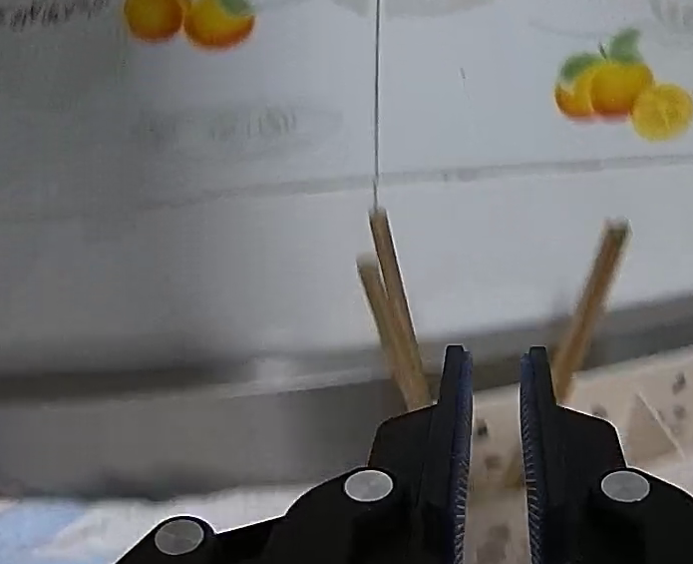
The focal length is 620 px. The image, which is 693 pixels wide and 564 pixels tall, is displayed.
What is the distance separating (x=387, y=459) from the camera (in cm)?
9.4

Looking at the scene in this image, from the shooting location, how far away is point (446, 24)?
285 mm

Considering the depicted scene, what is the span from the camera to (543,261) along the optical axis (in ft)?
1.217

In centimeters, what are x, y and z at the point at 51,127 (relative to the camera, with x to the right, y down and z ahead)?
(-15.9, -7.3, 28.9)

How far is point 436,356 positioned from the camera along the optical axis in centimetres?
37.9

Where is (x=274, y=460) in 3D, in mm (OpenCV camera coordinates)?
(-50, 115, 386)

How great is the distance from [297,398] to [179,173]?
0.475 ft

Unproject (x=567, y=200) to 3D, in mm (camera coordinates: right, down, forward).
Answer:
(132, -48, 349)

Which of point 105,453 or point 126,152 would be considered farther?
point 105,453

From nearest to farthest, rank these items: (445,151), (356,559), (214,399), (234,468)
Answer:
(356,559), (445,151), (214,399), (234,468)

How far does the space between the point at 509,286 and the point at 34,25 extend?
1.032 ft

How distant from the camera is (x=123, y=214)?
0.320m

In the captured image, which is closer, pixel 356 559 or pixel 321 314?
pixel 356 559

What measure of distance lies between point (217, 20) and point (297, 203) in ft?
0.346

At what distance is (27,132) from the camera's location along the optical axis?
0.288m

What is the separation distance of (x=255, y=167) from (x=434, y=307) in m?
0.141

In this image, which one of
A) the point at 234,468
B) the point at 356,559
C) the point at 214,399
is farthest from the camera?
the point at 234,468

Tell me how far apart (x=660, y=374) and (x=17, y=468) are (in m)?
0.419

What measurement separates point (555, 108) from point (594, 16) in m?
0.056

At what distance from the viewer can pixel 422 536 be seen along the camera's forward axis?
3.05 inches

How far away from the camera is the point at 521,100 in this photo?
312 millimetres

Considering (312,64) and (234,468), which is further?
(234,468)

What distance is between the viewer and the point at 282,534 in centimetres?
7.5
